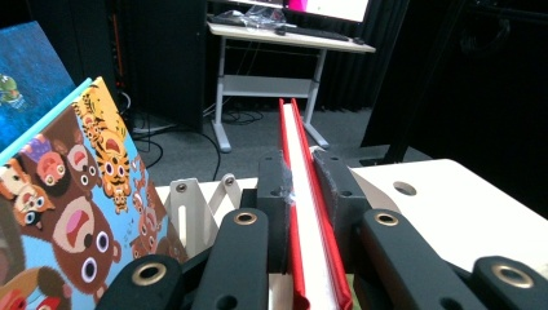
Q: From this vantage point, how far off is point <367, 32>, in m? Use a full sentence.
A: Seen from the camera, point <367, 32> lies at a depth of 2.49 meters.
Q: How far is point <106, 247> from me, looking through this camera, in m? Use a full sentence.
A: Measured from the camera, point <106, 247> is 0.15 meters away.
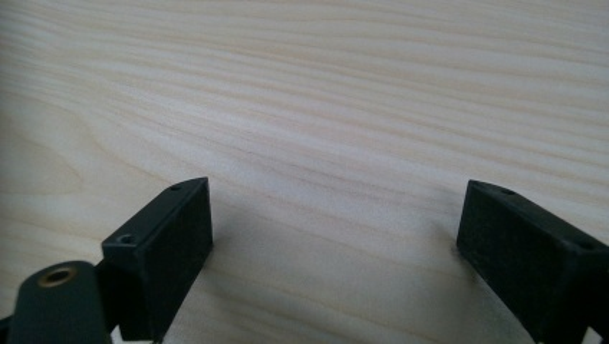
Q: From this vantage point, how far off is point <157, 42>, in m? Use a full sentence.
A: Seen from the camera, point <157, 42> lies at a depth of 0.15 meters.
Q: How far is point <583, 187> from me, looking through this camera, in m? Use a full sentence.
A: Measured from the camera, point <583, 187> is 0.11 meters away.
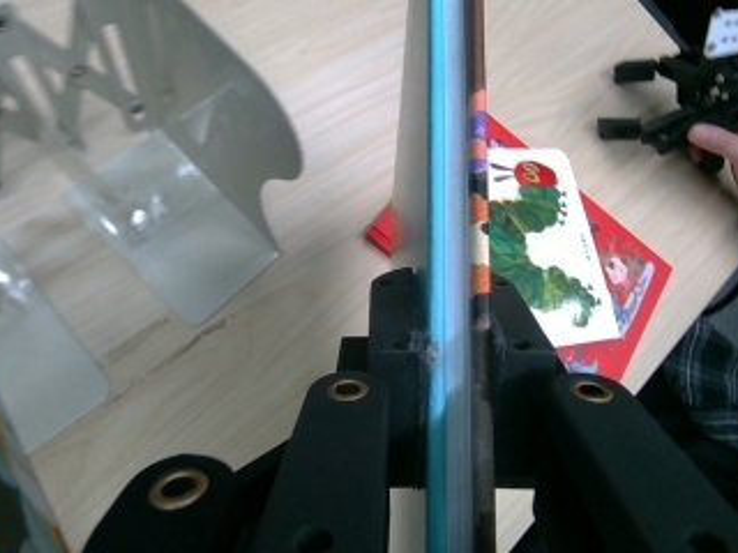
Q: From this vantage point, how far off is point <44, 342>, in m? Use a full sentence.
A: Seen from the camera, point <44, 342> lies at a depth of 0.33 meters.
Q: How far is point <566, 171> from me, looking through this camera, in m? Use a full sentence.
A: Measured from the camera, point <566, 171> is 0.45 meters away.
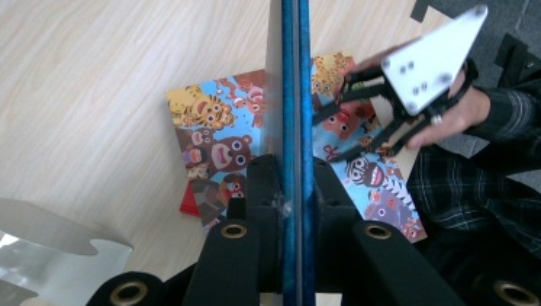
Q: From this vantage point, how far off is point <118, 102>, in m? Use a full sentence.
A: Seen from the camera, point <118, 102> lies at a depth of 0.40 meters.
Q: How far is point <403, 83> from me, looking through this camera, in m? Use a full sentence.
A: Measured from the camera, point <403, 83> is 0.28 meters away.
